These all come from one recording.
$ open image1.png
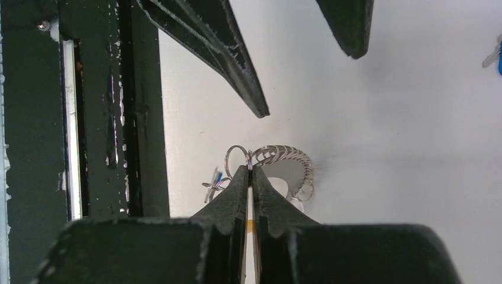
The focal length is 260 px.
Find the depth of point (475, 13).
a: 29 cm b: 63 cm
a: 29 cm
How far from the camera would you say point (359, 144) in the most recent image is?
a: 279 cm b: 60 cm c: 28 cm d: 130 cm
c: 28 cm
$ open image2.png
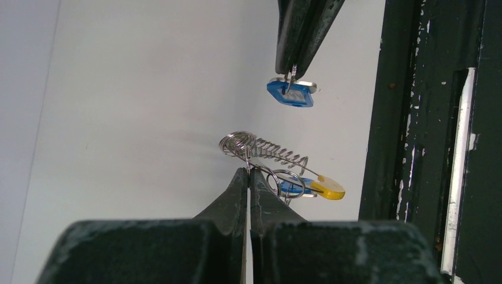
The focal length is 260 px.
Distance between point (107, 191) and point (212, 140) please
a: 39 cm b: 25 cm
b: 25 cm
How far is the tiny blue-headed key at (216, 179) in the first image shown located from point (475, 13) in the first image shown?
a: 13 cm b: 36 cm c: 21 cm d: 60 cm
b: 36 cm
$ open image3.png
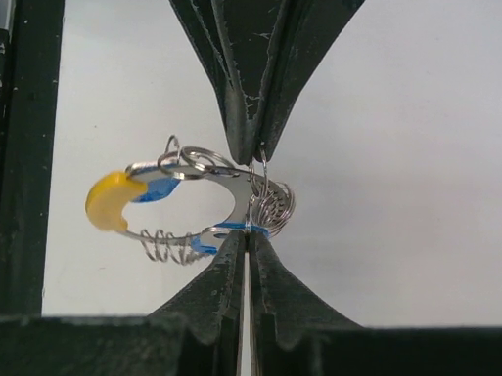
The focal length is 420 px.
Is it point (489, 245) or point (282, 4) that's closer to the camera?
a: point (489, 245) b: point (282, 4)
b: point (282, 4)
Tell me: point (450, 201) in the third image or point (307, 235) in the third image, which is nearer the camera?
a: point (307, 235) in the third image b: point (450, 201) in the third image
a: point (307, 235) in the third image
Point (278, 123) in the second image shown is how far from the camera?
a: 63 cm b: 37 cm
b: 37 cm
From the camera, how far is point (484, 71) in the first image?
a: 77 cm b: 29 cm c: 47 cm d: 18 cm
b: 29 cm
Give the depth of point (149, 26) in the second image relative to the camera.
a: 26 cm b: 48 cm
b: 48 cm
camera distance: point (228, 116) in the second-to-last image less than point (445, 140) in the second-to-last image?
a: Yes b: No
b: No
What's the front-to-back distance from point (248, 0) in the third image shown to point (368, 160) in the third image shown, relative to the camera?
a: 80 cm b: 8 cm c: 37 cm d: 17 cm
c: 37 cm
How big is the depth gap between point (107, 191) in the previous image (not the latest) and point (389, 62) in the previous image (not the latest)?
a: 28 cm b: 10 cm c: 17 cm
c: 17 cm
